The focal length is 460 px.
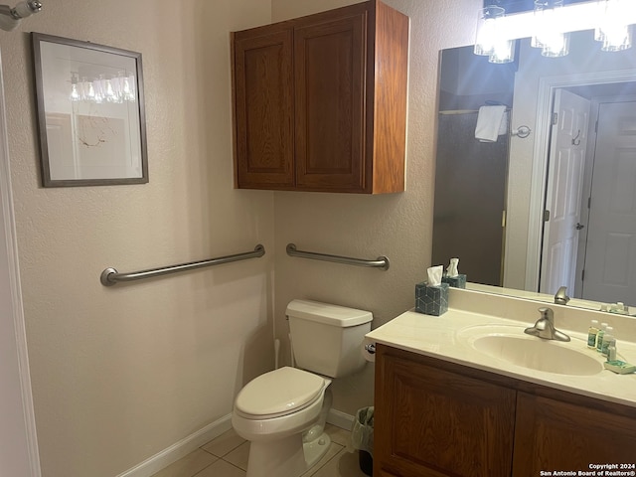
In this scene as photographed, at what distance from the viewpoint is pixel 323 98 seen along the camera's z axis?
80.4 inches

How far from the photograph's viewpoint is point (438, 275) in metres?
2.02

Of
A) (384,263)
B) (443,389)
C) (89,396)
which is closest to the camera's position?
(443,389)

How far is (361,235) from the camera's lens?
2348 millimetres

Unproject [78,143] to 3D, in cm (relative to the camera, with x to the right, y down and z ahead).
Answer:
(-93, -37, 178)

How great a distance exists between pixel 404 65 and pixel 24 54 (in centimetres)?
151

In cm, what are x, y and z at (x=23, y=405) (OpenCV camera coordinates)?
(-45, 26, 70)

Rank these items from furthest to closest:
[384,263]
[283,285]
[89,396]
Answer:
1. [283,285]
2. [384,263]
3. [89,396]

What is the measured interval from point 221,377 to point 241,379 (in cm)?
17

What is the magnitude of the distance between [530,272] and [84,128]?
189cm

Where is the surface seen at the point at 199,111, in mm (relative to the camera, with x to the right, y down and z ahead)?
(-580, -619, 2236)

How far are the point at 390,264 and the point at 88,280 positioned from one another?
53.4 inches

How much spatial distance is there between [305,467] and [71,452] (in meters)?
1.03

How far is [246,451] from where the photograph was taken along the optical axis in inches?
93.0

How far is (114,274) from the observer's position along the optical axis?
6.33 feet

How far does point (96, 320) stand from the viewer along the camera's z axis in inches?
75.4

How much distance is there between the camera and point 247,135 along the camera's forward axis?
235 cm

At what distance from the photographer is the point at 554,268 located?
6.03ft

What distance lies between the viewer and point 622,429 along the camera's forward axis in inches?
50.2

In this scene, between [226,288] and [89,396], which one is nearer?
[89,396]

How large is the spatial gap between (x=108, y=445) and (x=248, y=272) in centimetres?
106

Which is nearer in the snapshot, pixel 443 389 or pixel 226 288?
pixel 443 389

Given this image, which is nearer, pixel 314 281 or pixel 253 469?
pixel 253 469
